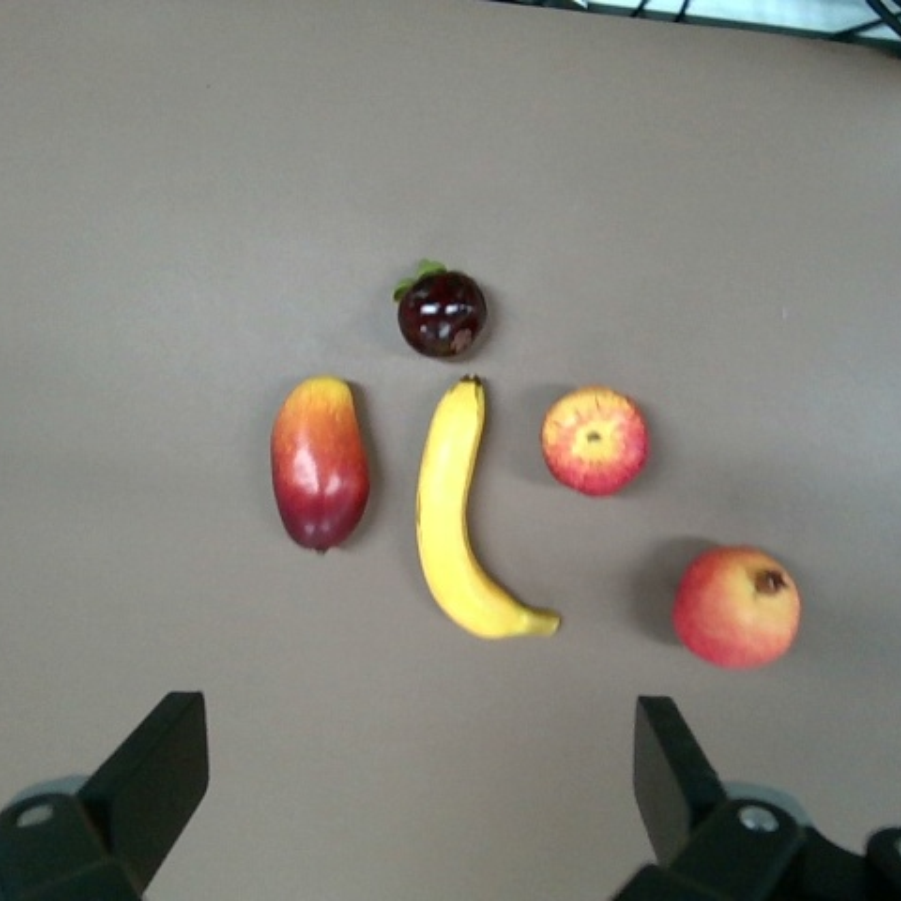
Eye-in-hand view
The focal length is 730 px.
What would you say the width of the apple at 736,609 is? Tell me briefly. That'd be about 7.6 centimeters.
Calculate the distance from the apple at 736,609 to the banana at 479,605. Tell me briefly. About 16.9 centimeters apart.
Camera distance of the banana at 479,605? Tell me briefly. Depth: 50.8 centimeters.
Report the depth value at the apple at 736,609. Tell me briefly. Its depth is about 44.8 centimeters.
